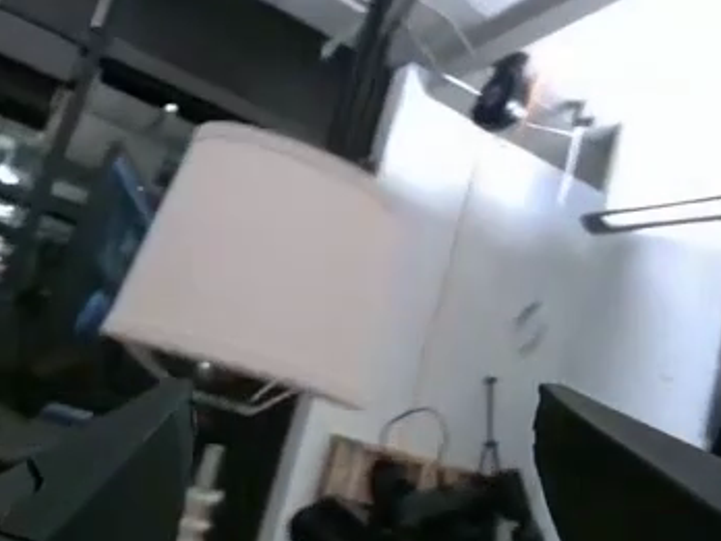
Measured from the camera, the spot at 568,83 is 3.44 metres away.
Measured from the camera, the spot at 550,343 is 3.60 metres away.
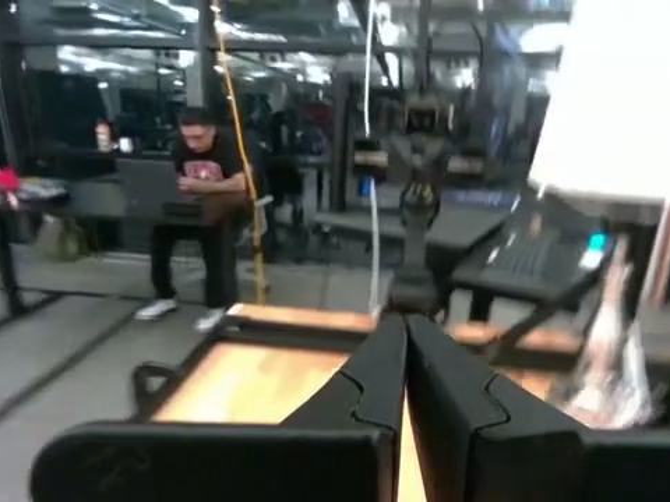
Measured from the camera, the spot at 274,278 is 3.48 metres away.
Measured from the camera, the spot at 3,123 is 3.61 metres away.
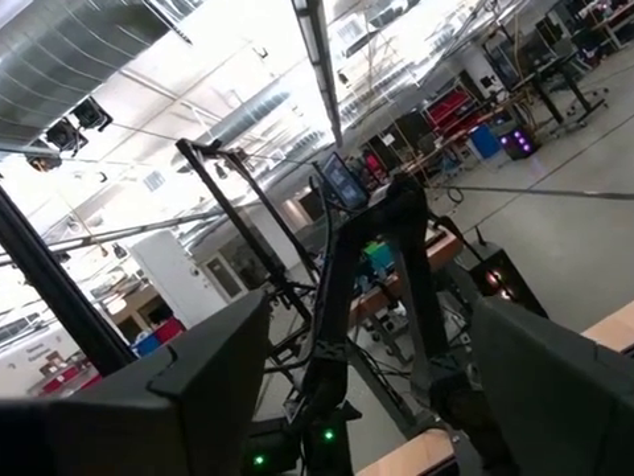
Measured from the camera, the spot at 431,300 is 0.56 metres away.
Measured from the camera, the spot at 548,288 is 2.52 metres away.
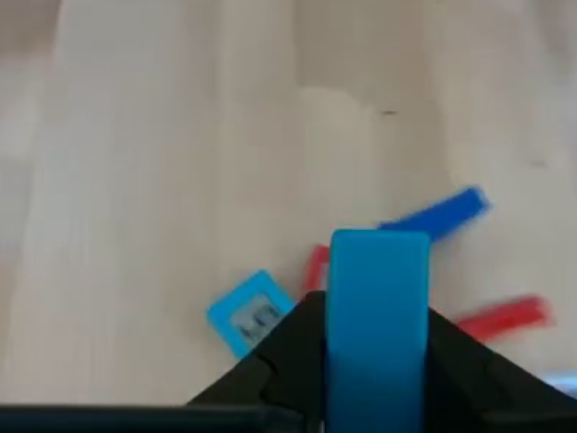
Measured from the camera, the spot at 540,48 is 0.35 metres away.
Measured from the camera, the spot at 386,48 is 0.33 metres away.
